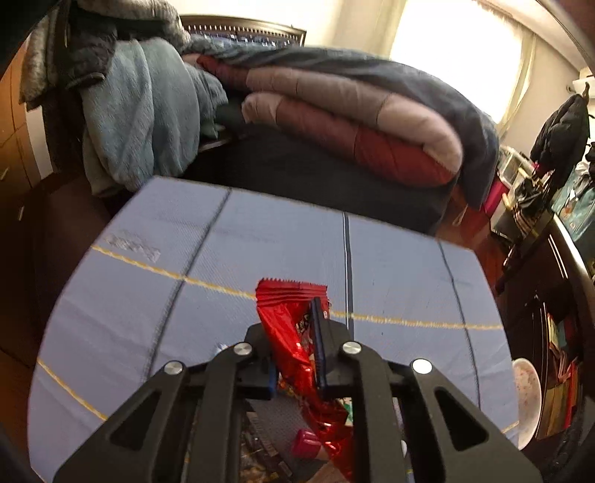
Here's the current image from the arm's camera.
Q: How much distance separates the camera from the red snack wrapper at (x=286, y=323)? Answer in a sentence.
A: The camera is 8.5cm from the red snack wrapper at (x=286, y=323).
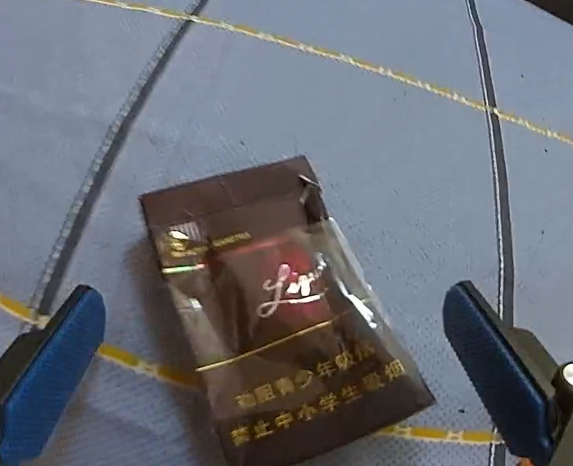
Q: How much distance separates the camera from the blue tablecloth at (x=342, y=41)? Answer in a sentence.
A: The camera is 19.7cm from the blue tablecloth at (x=342, y=41).
